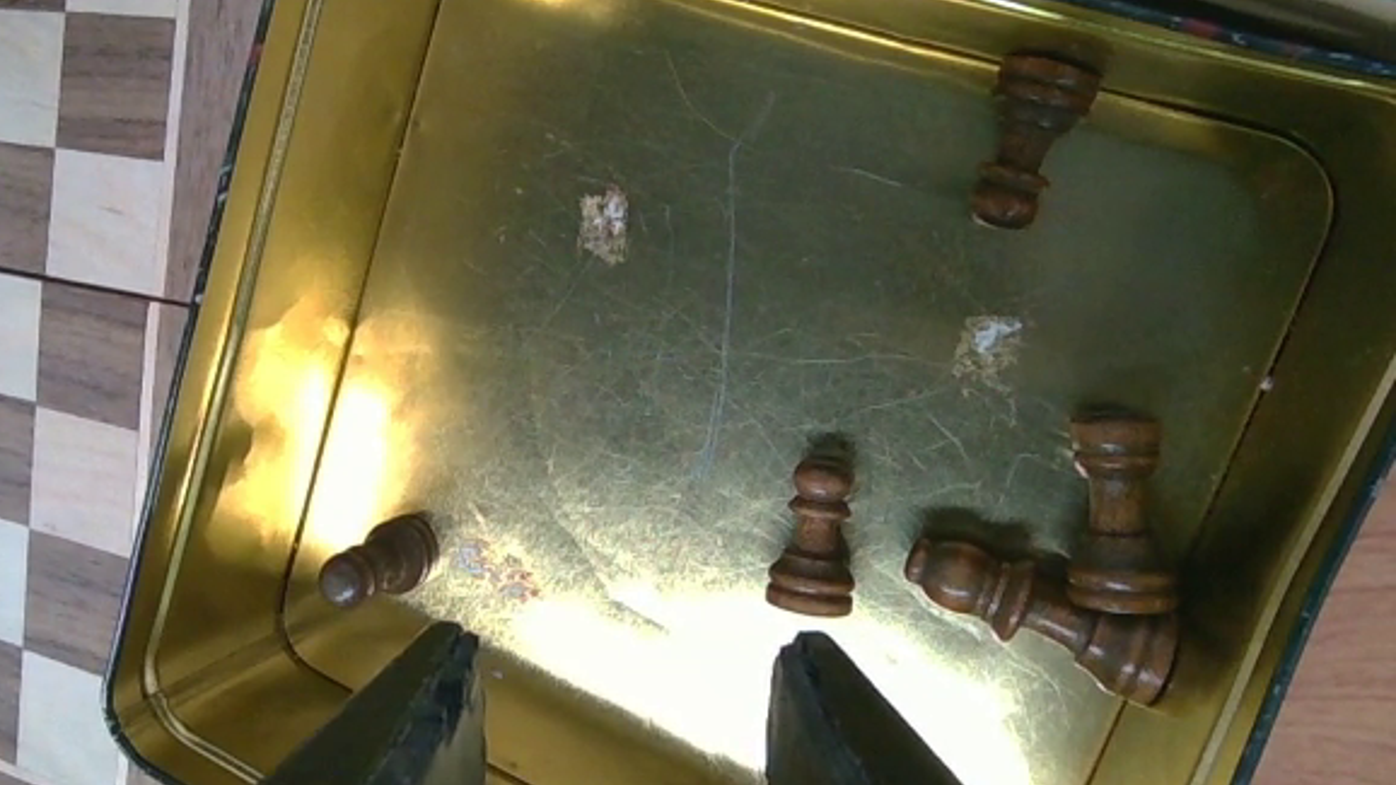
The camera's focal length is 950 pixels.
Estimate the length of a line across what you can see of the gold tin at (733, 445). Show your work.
Real size: about 17.0 cm
Edge pixels: (198, 318), (1319, 586)
Apparent size = sqrt((1319 - 198)^2 + (586 - 318)^2) = 1153 px
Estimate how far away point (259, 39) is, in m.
0.15
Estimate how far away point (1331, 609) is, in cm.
15.8
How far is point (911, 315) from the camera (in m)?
0.17
